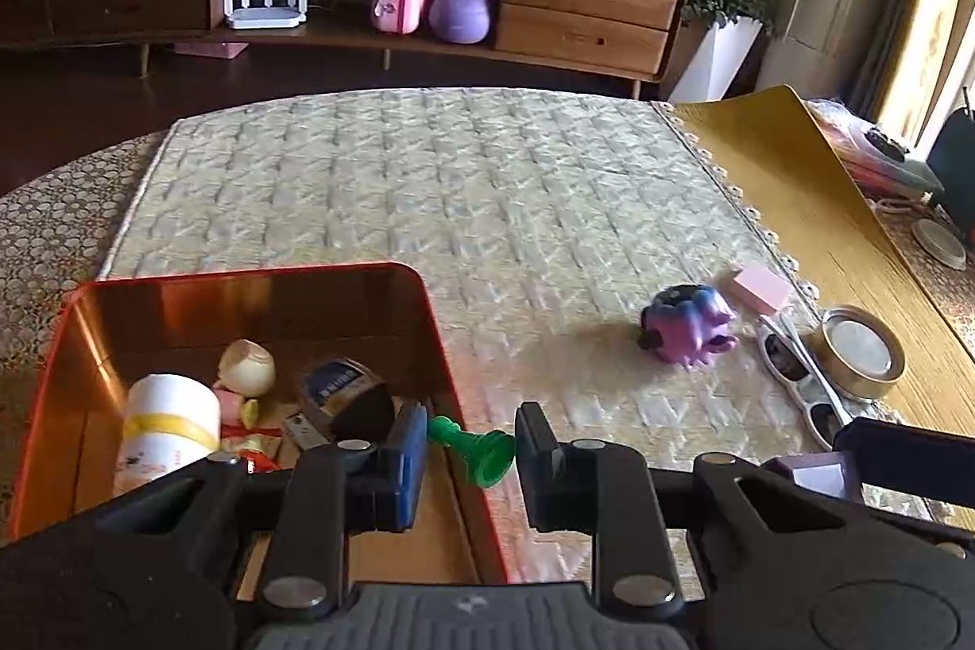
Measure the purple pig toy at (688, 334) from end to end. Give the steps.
True size ≈ 4.9 cm
Edges: (688, 285), (688, 367)
Size in pixels = 367 - 285 = 82 px
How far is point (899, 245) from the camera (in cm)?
52.7
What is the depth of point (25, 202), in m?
0.395
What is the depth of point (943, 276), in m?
0.498
